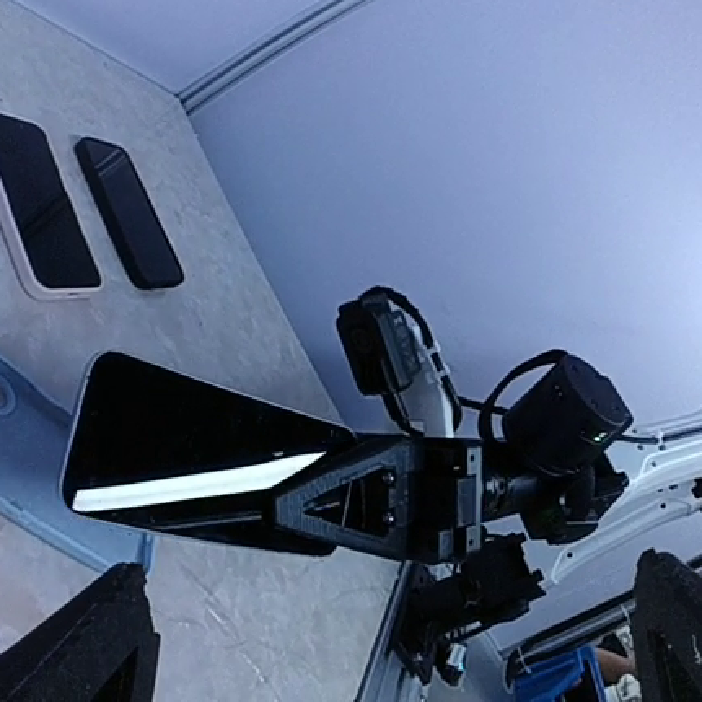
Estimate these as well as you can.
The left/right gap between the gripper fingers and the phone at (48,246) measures 0.219 m to the left.
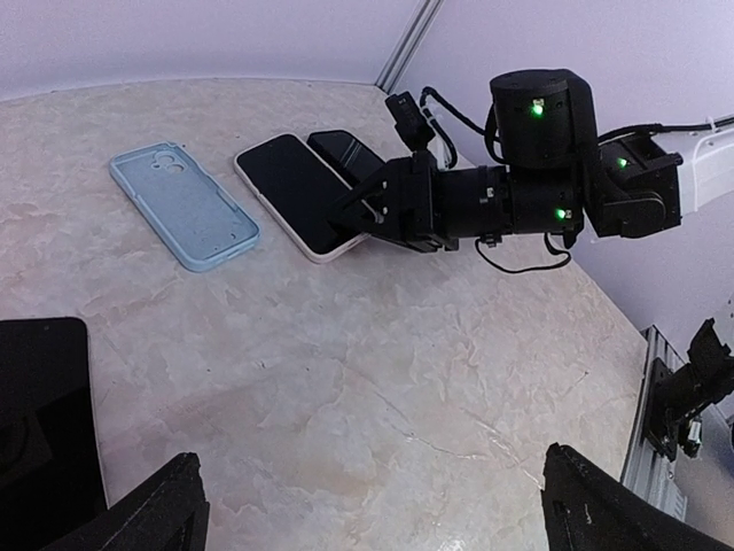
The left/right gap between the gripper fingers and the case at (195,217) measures 0.142 m to the left.
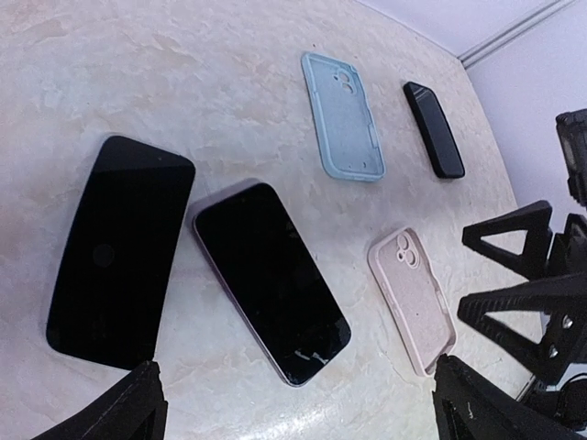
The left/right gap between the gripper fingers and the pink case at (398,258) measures 0.104 m to the right.
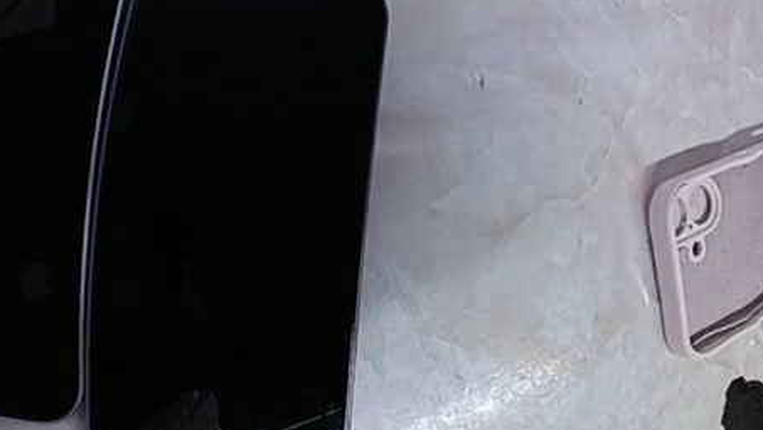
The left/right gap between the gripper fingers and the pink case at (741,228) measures 0.126 m to the right.
